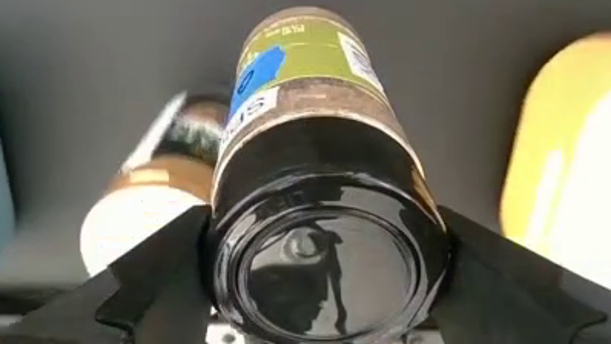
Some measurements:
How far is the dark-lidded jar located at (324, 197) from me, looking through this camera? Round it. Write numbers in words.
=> eight centimetres
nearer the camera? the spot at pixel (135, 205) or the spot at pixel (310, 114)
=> the spot at pixel (310, 114)
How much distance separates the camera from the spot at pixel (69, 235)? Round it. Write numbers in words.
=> thirty-one centimetres
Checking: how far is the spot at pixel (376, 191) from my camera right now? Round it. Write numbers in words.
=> eight centimetres
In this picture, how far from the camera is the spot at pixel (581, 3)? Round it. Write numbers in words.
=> twenty-five centimetres
